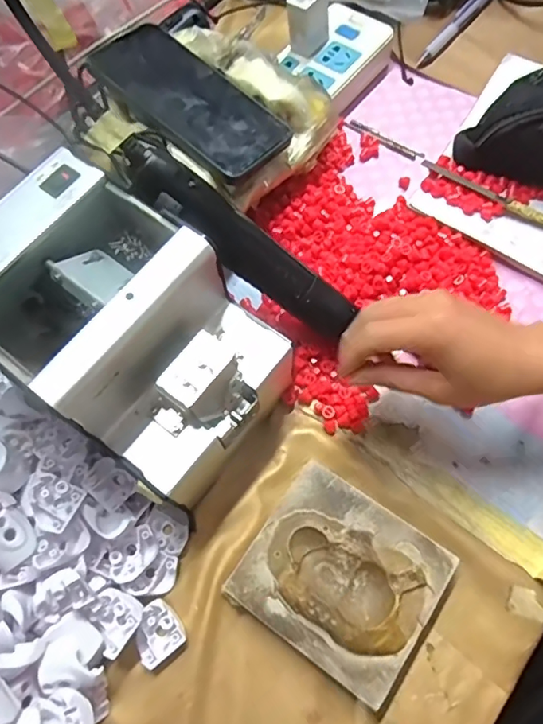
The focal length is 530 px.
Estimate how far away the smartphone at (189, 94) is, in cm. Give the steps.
Edge pixels: (107, 44), (267, 163)
Real size across the line of sight ≈ 15.9 cm
Apparent size = sqrt((267 - 107)^2 + (163 - 44)^2) = 199 px
Distance = focal length * real size / apparent size = 530 * 15.9 / 199 = 42.3 cm
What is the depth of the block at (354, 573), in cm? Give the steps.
Edge pixels: (261, 527), (424, 637)
Real size across the line of sight ≈ 12.9 cm
Apparent size = sqrt((424 - 261)^2 + (637 - 527)^2) = 197 px
Distance = focal length * real size / apparent size = 530 * 12.9 / 197 = 34.7 cm
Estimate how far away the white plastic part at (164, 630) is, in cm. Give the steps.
Edge pixels: (140, 662), (182, 624)
Real size across the line of sight ≈ 3.7 cm
Apparent size = sqrt((182 - 140)^2 + (662 - 624)^2) = 57 px
Distance = focal length * real size / apparent size = 530 * 3.7 / 57 = 34.4 cm
